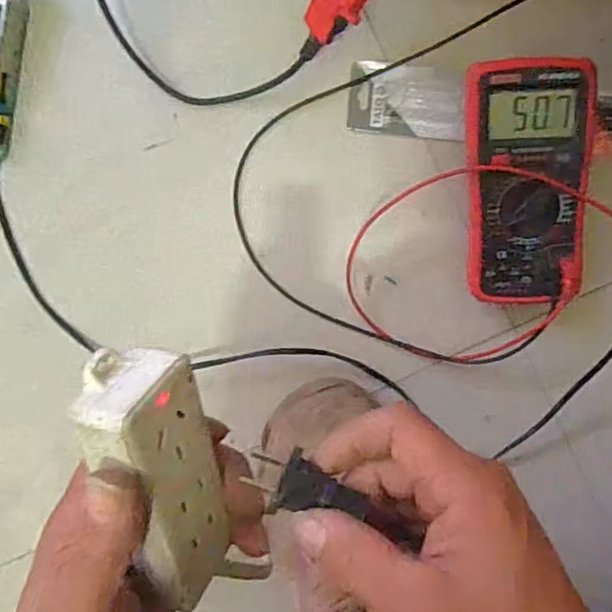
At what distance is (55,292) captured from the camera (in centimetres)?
56.5

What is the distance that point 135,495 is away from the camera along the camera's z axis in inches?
9.67

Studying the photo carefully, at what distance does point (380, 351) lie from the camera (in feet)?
1.68

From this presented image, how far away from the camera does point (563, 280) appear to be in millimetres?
432

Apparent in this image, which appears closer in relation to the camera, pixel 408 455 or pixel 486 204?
pixel 408 455

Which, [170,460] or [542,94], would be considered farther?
[542,94]

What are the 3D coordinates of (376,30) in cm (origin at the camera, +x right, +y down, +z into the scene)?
(5.7, -22.6, 47.2)

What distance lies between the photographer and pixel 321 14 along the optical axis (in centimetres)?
42.6

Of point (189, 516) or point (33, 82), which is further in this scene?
point (33, 82)

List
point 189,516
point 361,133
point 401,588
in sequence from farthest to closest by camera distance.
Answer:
point 361,133 > point 189,516 > point 401,588

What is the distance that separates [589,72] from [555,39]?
8.7cm

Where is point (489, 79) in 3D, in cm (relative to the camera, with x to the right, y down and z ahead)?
(12.8, -15.7, 39.4)

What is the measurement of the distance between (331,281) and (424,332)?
9.0cm

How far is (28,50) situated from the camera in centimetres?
51.6

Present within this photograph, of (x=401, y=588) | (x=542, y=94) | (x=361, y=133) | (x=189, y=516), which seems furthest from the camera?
(x=361, y=133)

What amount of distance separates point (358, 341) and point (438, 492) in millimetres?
272

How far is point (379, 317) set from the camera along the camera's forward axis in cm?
51.0

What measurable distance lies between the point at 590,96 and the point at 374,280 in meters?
0.22

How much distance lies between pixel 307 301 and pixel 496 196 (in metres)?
0.18

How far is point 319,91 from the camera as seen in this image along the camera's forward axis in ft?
1.62

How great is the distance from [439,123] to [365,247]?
0.390ft

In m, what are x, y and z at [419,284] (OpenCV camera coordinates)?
(0.097, -0.018, 0.504)

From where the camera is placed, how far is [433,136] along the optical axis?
47.7 cm
